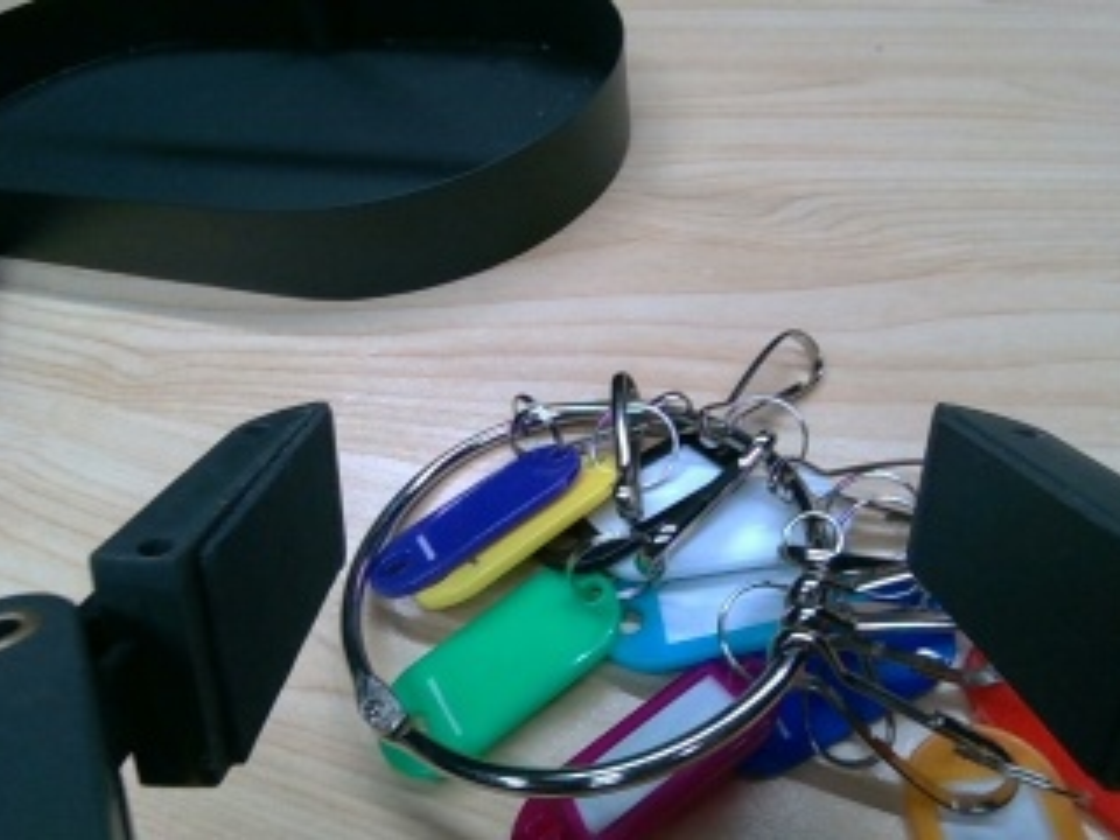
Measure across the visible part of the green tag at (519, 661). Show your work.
True size ≈ 1.9 cm
Opposite edges: (483, 614), (549, 700)
Apparent size = √((549 − 483)² + (700 − 614)²) = 108 px
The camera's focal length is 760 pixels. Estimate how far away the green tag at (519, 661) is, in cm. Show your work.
Depth = focal length × true size ÷ apparent size = 760 × 1.9 ÷ 108 = 13.4 cm
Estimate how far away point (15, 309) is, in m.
0.231
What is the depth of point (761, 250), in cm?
20.3
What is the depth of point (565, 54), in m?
0.283
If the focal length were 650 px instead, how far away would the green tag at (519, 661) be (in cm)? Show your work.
Depth = focal length × true size ÷ apparent size = 650 × 1.9 ÷ 108 = 11.4 cm
